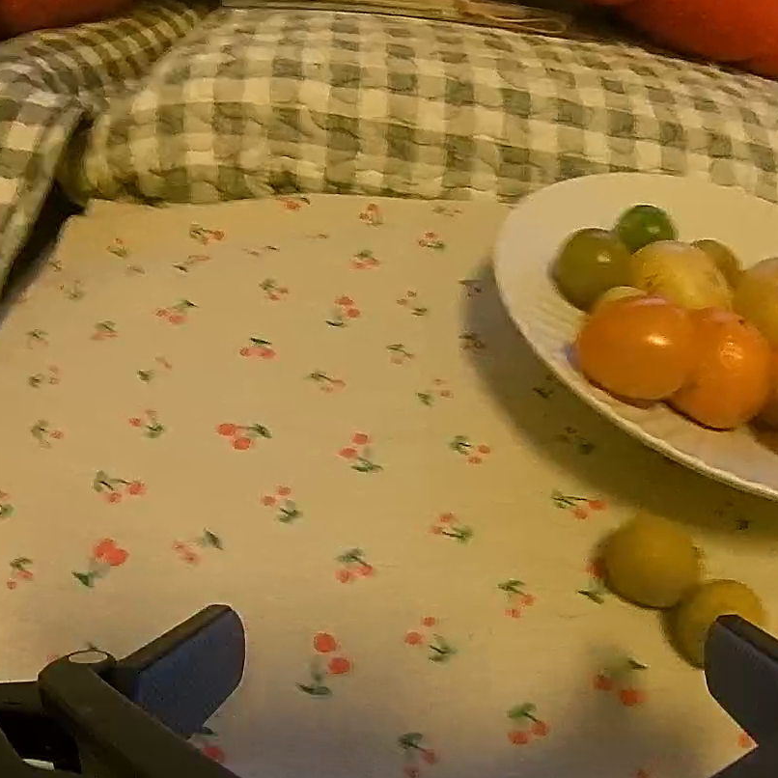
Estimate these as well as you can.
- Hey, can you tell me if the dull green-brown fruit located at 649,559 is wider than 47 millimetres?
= nope
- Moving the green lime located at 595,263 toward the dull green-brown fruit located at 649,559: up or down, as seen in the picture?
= down
